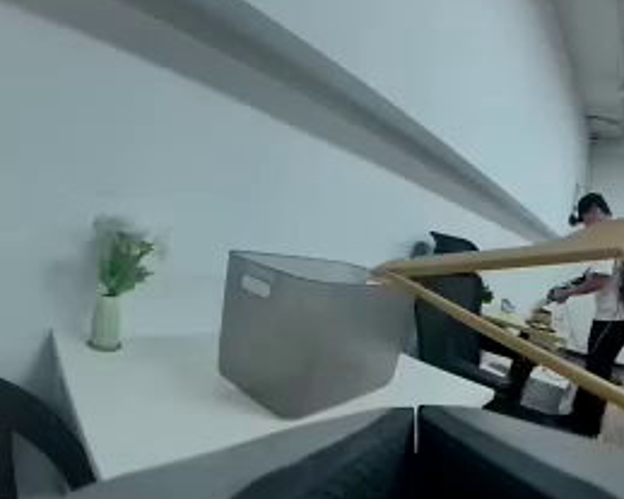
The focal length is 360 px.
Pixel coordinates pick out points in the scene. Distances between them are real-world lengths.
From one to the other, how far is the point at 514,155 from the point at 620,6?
1949 mm

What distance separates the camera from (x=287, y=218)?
1.101 m

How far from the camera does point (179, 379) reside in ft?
2.191

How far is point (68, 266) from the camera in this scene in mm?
725

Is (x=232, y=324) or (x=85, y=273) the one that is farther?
(x=85, y=273)

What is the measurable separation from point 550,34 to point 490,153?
5.500 ft

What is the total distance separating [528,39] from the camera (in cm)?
186.5

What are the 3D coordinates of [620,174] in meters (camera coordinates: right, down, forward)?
(4.352, -1.046, 3.913)

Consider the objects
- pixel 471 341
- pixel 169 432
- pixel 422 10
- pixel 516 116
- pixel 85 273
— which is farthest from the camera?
pixel 516 116

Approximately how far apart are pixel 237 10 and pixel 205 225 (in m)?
0.511

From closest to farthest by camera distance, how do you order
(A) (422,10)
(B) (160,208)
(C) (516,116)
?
1. (B) (160,208)
2. (A) (422,10)
3. (C) (516,116)

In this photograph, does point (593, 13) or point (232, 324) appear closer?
point (232, 324)

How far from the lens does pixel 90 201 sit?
73.5cm

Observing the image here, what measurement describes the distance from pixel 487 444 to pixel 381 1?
1.190 metres

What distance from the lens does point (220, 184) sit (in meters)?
0.934

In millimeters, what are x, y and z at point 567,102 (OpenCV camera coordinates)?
(2487, -1481, 2842)

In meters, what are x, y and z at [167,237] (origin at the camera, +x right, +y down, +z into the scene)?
(-0.288, -0.022, 0.730)

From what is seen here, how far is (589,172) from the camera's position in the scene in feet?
13.863

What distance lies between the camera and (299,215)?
1129 millimetres

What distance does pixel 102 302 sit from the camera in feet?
2.300

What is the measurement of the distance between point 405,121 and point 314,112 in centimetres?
35.1

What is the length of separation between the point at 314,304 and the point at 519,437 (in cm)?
49.0

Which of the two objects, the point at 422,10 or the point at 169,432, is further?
the point at 422,10
